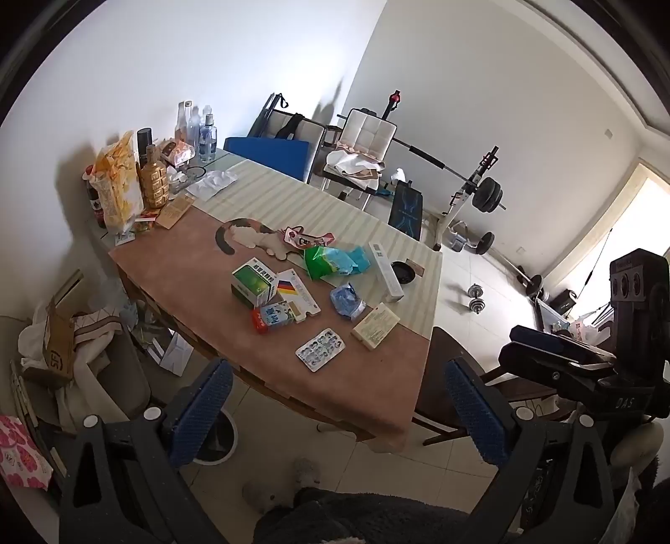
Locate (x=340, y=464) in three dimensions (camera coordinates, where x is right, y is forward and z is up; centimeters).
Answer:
(1.8, 101.9, -87.5)

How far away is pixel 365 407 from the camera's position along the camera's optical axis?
1.758 ft

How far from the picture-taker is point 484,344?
1813 millimetres

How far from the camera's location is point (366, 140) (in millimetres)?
1904

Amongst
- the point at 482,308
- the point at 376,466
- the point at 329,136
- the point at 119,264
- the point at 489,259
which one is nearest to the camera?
the point at 119,264

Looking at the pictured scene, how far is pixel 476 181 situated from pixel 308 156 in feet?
5.29

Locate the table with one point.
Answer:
(377, 401)

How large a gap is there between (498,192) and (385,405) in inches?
83.22

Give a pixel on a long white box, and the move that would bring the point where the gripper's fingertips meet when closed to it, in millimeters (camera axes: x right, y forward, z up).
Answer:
(386, 271), offset (151, 640, 72)

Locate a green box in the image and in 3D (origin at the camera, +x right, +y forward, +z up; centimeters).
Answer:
[253, 281], at (-18.6, 55.6, 0.4)

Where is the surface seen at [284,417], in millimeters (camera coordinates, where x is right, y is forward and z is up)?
(-247, 1098, -642)

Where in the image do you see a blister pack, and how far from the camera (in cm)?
[320,348], 58.9 cm

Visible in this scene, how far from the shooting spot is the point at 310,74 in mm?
1373

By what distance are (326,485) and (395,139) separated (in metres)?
2.59

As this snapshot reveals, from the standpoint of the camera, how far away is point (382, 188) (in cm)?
256.8

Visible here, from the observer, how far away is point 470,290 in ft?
6.87

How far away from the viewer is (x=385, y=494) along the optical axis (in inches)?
37.78

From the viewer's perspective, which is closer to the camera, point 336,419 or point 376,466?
point 336,419

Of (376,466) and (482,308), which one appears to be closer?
(376,466)

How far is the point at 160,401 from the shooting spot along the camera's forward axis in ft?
2.41

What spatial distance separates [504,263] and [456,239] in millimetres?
894
